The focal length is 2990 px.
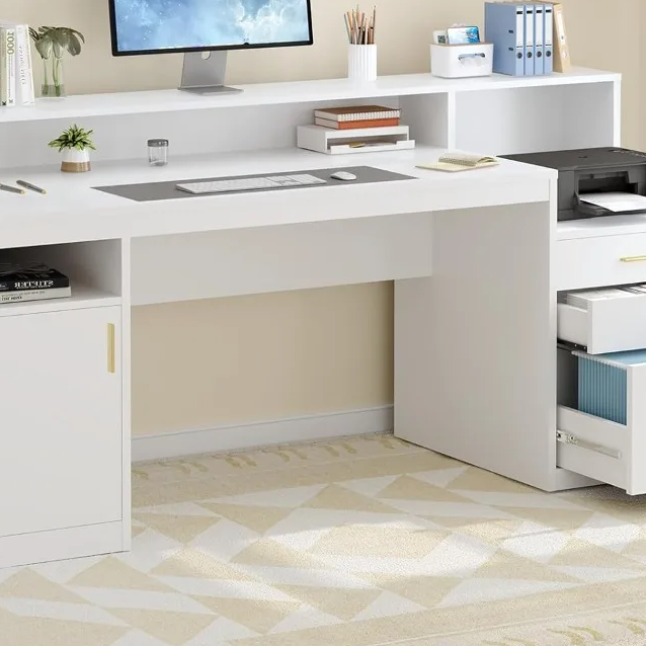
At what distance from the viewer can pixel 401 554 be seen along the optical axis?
242 inches

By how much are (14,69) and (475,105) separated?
4.77ft

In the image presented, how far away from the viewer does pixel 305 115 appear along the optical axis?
7.27 m

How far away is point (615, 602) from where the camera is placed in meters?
5.68

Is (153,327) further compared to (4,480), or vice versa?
(153,327)

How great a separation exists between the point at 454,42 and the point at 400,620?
2155 millimetres

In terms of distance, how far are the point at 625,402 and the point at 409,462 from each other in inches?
37.1

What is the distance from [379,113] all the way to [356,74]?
0.55ft

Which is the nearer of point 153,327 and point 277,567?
point 277,567

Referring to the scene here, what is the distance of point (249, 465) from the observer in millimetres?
7183

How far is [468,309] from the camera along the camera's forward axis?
23.5 feet

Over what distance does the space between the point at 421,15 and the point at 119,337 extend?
1875mm

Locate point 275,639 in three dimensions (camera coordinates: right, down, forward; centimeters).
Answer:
(-8, 57, 537)

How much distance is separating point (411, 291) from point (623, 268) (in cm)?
85

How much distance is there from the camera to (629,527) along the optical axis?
21.0 ft

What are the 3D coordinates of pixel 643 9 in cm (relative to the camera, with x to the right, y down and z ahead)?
(86, -84, 799)

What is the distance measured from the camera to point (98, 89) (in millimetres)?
6991

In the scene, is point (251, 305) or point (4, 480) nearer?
point (4, 480)

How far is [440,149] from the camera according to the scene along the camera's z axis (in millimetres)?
7190

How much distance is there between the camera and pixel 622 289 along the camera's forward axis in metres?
6.83

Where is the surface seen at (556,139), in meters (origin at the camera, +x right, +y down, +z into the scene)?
(0.60, -0.47, 7.69)
